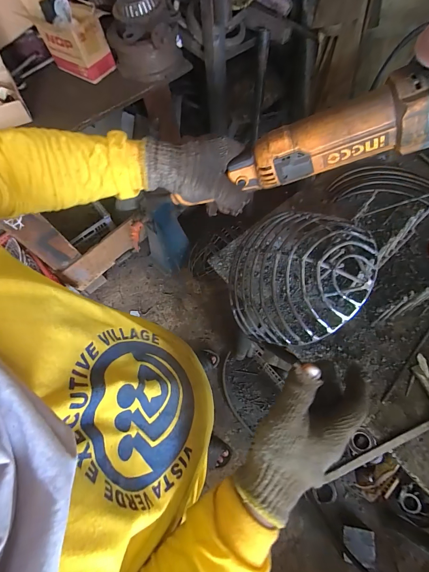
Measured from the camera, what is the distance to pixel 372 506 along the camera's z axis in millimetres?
1015

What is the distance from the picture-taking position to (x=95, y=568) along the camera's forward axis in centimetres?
17.4

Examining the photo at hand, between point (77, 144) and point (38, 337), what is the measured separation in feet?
0.826

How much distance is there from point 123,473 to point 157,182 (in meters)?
0.314

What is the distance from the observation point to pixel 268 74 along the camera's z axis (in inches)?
43.86

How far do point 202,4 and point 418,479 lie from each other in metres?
1.186

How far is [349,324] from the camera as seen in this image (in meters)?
0.455

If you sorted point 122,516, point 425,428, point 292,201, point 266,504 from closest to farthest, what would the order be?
1. point 122,516
2. point 266,504
3. point 425,428
4. point 292,201

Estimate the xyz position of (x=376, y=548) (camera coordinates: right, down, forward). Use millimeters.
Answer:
(541, 879, 955)

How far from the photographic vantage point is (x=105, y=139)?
34.8 centimetres

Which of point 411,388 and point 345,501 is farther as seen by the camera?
point 345,501

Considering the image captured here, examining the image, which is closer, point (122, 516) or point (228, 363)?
point (122, 516)

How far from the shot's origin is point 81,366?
0.775 ft

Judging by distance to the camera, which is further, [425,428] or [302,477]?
[425,428]

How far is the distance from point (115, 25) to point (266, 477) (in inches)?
47.89

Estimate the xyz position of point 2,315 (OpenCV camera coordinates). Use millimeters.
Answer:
(-140, 19, 188)

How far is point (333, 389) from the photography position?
1.025 ft

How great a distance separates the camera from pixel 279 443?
0.820 feet

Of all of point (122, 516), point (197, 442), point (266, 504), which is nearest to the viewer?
point (122, 516)

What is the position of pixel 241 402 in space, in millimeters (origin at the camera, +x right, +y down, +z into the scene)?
(115, 501, 1231)

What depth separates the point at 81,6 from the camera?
883mm

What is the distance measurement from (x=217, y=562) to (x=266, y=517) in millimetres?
55

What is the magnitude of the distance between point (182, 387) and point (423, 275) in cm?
43.9
